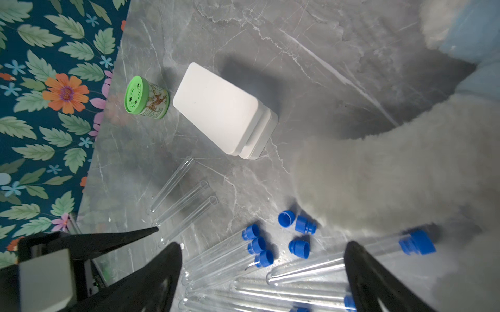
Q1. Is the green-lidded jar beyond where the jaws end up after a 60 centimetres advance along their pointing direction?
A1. no

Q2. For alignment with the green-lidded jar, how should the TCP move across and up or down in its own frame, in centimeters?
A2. left 20.5 centimetres, up 2.8 centimetres

